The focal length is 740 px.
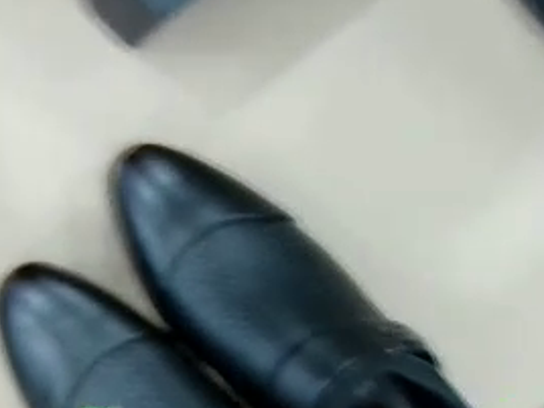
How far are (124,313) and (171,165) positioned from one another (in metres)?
0.076

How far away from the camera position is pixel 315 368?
0.304 meters

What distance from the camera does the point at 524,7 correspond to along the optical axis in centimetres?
46.9

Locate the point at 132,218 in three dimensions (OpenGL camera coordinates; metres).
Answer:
(-0.067, -0.007, -0.351)

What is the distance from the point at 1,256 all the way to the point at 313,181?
6.92 inches

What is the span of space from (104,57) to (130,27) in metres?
0.030

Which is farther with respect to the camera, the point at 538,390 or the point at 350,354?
the point at 538,390

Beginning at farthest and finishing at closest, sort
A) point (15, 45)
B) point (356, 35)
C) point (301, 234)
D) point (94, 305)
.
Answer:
point (356, 35)
point (15, 45)
point (301, 234)
point (94, 305)

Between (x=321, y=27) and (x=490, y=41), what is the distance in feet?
0.374

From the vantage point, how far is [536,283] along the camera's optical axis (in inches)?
16.84

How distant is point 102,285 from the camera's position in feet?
1.236

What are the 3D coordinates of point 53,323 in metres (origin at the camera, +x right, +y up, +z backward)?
(-0.102, -0.055, -0.329)

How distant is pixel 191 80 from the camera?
411mm

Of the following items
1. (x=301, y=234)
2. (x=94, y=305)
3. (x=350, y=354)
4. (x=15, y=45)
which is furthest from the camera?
(x=15, y=45)

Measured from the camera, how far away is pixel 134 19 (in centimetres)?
37.2

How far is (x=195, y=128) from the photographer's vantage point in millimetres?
406

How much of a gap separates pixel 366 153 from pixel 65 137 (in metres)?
0.170

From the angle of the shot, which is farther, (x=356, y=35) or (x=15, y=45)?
(x=356, y=35)

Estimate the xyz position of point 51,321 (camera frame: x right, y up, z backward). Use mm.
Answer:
(-103, -54, -329)

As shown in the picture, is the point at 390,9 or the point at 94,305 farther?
the point at 390,9

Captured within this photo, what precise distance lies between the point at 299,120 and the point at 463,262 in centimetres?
12.7

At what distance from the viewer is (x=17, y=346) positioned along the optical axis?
0.330 m

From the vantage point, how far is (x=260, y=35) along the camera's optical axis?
425 mm
